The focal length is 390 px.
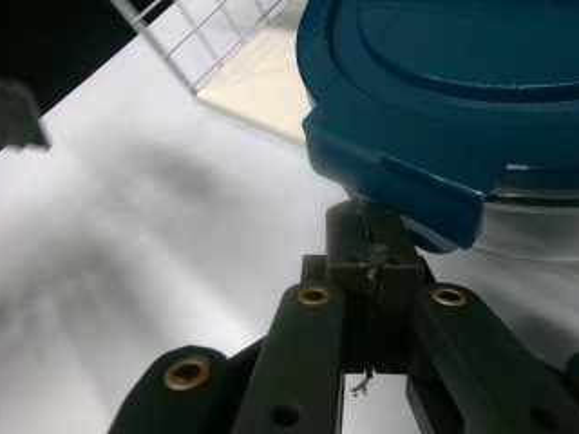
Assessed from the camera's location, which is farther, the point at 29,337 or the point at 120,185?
the point at 120,185

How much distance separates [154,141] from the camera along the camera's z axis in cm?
29.4

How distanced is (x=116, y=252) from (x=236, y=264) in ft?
0.29

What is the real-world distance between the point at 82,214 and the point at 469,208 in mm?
272

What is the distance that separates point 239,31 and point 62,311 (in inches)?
9.62

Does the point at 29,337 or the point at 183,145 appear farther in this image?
the point at 183,145

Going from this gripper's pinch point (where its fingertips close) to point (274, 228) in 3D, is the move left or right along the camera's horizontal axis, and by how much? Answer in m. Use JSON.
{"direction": "left", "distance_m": 0.025}

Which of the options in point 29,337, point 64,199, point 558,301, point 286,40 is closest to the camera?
point 558,301

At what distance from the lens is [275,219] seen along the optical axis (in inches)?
7.86

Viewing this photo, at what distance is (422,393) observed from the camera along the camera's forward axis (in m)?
0.07

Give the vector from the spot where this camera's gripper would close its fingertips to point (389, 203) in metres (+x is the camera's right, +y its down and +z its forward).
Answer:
(0.006, -0.010, -0.022)

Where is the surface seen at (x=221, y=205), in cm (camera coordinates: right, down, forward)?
(-3.7, -0.7, 22.4)

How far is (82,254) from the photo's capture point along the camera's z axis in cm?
25.5

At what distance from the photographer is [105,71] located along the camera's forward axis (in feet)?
1.36

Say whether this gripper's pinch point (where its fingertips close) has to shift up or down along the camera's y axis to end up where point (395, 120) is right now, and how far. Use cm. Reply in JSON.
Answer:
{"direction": "up", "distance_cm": 2.8}

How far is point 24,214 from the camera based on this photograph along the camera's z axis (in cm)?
31.6

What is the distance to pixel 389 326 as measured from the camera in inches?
3.03

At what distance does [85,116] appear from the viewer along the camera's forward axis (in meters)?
0.37

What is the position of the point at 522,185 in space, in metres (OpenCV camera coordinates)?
(0.044, -0.006, 0.070)

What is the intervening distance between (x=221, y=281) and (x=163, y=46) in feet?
0.94

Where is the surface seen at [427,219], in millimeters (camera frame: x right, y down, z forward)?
(30, 1, 83)

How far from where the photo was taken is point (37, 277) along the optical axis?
26.1 cm

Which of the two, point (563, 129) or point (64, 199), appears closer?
point (563, 129)

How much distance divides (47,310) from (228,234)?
12.1 centimetres

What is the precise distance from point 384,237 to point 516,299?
0.266 feet

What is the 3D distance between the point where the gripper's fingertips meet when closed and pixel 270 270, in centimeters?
7.9

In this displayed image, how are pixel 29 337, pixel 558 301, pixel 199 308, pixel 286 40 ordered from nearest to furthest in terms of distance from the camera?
1. pixel 558 301
2. pixel 199 308
3. pixel 29 337
4. pixel 286 40
